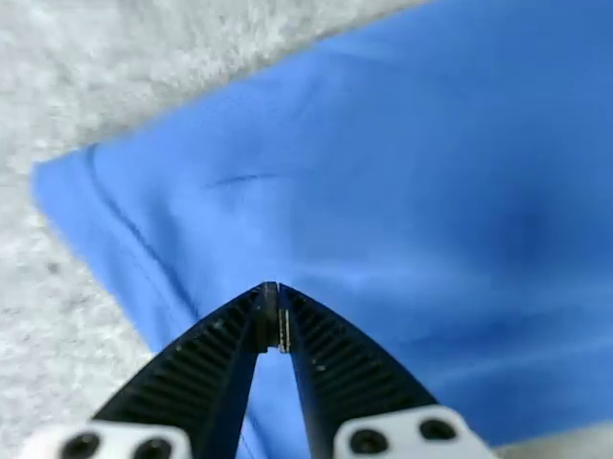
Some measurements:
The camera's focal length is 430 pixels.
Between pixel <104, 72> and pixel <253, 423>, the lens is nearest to pixel <104, 72>.
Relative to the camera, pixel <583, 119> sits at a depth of 12.6 centimeters.
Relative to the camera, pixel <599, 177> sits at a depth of 13.3 centimeters.
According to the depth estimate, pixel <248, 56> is 12.1 centimeters from the camera.
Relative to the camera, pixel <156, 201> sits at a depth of 13.6 centimeters.
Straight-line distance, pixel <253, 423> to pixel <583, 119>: 15.4 centimeters.
